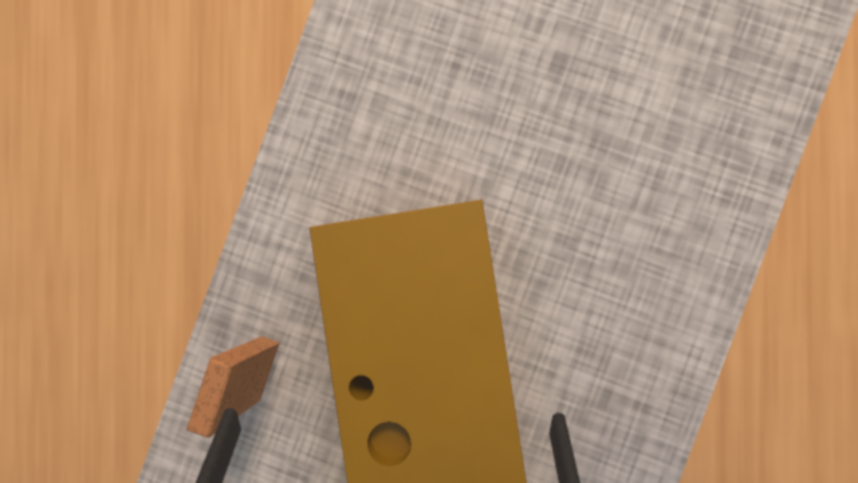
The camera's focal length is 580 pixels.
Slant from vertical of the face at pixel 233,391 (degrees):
0
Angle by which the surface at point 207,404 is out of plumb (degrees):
90
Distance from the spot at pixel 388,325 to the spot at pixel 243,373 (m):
0.054
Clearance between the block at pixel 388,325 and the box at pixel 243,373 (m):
0.025
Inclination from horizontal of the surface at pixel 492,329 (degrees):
0
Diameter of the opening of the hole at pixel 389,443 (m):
0.017
